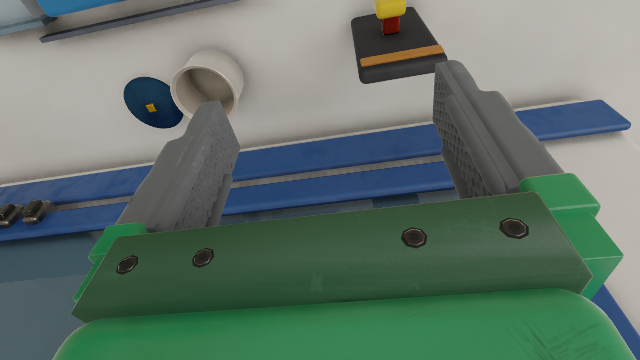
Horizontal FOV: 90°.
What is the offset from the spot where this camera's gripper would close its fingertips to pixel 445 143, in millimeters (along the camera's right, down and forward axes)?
(47, 18, -20)

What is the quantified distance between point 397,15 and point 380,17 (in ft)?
0.069

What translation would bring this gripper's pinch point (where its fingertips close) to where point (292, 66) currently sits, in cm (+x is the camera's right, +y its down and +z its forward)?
(-5.2, -16.7, 41.7)

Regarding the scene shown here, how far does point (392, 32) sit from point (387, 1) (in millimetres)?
39

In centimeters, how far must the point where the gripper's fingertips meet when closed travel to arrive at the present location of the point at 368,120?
50.5

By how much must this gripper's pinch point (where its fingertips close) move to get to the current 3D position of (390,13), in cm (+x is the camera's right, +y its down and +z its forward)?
(8.3, -17.3, 24.7)

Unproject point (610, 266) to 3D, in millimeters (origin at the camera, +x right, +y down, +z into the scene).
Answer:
(57, 17, 64)

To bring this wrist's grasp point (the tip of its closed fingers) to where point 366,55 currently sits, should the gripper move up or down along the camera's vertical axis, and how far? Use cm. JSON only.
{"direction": "up", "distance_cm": 11.8}

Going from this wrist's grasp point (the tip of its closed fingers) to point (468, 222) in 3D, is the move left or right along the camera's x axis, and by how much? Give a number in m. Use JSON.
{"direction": "right", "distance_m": 0.025}

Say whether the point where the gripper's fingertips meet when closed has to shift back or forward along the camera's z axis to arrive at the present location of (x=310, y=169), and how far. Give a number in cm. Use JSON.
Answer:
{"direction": "forward", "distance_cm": 40.8}

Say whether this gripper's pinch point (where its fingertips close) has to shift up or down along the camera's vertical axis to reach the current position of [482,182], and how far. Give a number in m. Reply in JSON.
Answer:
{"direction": "down", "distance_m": 0.034}

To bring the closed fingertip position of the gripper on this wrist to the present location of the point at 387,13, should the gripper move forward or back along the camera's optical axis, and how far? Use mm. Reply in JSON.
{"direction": "forward", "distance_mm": 248}

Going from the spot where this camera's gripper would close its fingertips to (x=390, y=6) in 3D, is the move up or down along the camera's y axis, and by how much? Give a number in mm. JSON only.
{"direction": "up", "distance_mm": 179}

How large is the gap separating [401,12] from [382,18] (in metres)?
0.023

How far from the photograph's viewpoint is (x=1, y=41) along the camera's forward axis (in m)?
0.548

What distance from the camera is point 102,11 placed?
51.2 cm

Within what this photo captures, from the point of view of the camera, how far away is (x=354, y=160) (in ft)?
1.791

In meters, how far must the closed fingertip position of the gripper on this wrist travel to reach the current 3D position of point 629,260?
0.415

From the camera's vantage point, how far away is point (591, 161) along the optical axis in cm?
46.8

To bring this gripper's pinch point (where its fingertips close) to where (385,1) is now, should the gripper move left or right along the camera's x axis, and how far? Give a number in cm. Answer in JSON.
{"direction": "right", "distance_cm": 7.7}
